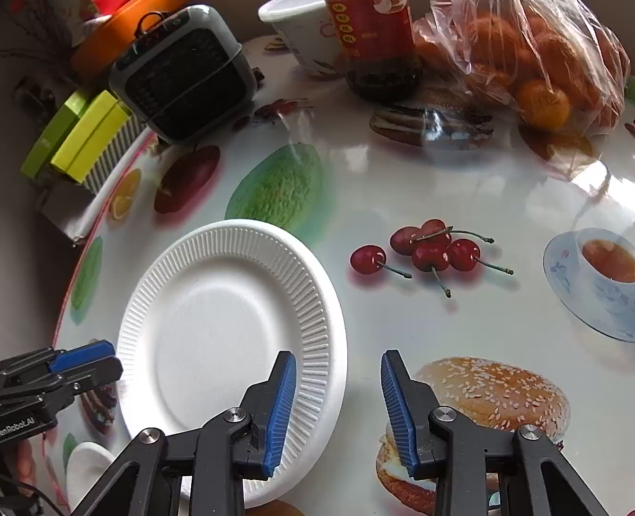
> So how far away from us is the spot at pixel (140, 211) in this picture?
10.5 in
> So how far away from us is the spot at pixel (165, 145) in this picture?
12.2 in
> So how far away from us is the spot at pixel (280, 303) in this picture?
6.1 in
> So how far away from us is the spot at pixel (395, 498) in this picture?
3.9 in
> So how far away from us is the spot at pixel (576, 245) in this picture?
4.6 in
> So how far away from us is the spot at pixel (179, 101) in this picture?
8.9 in
